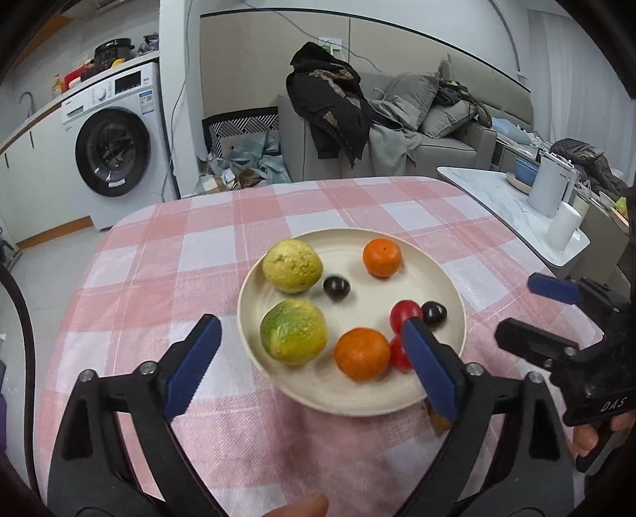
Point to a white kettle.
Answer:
[550, 185]

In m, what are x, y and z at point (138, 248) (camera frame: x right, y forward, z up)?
(-0.241, 0.279, 0.000)

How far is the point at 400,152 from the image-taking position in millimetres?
1070

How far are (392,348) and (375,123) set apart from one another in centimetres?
112.3

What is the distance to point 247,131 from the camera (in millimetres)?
1517

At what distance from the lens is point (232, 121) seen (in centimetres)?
143.9

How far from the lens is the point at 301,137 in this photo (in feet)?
3.285

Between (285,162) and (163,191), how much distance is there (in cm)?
78.4

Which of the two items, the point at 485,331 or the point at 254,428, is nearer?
the point at 254,428

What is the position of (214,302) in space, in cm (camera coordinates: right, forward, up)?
(-9.4, 22.1, -5.2)

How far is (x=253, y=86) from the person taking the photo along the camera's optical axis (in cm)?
134.6

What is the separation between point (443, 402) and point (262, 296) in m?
0.179

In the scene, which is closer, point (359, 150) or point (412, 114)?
point (359, 150)

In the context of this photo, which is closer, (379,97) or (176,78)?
(176,78)

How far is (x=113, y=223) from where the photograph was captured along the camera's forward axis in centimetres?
105.1

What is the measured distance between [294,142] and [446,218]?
1.002 meters

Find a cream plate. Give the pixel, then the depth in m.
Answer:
[429,274], 0.229 m

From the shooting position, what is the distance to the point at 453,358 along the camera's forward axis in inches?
2.81

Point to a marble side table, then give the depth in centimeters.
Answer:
(501, 199), 64.6 centimeters

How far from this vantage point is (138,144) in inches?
33.93
